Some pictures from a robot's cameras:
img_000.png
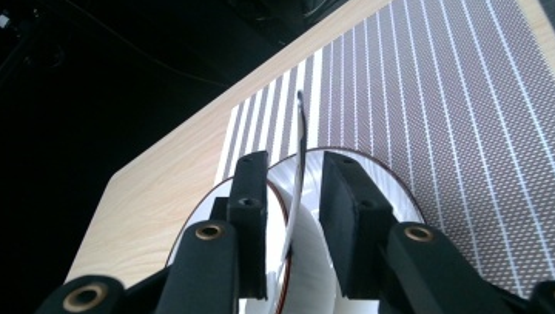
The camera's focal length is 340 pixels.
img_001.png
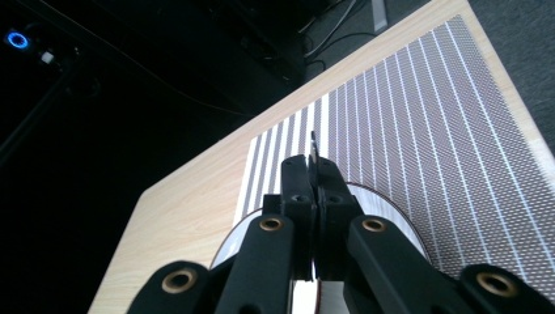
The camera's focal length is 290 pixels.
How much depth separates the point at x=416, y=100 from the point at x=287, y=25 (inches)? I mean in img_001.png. Around 70.2 inches
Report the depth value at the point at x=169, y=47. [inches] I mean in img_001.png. Around 55.1 inches
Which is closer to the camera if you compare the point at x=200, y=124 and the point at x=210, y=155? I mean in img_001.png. The point at x=210, y=155
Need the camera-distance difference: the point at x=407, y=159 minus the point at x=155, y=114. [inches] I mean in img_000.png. Around -53.3 inches
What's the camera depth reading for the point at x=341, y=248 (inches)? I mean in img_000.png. Around 3.3 inches
